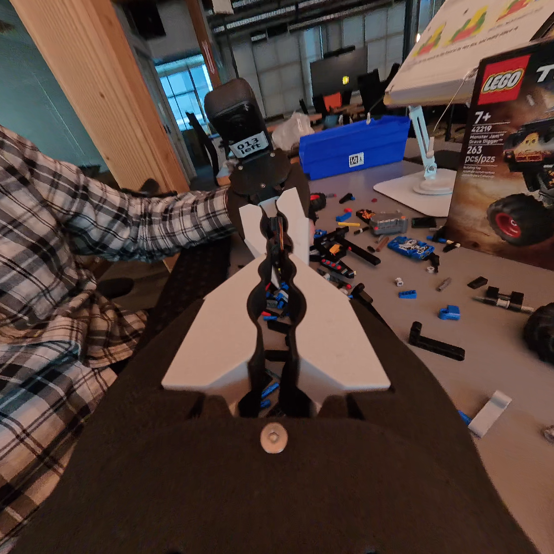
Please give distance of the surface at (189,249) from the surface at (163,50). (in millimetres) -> 6567
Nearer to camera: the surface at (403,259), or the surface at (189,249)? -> surface at (403,259)
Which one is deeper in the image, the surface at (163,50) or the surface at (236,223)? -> surface at (163,50)
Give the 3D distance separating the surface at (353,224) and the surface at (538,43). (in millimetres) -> 253
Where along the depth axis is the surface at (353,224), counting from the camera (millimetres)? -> 408
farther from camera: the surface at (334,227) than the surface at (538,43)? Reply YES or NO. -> YES
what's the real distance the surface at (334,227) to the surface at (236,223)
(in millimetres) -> 230
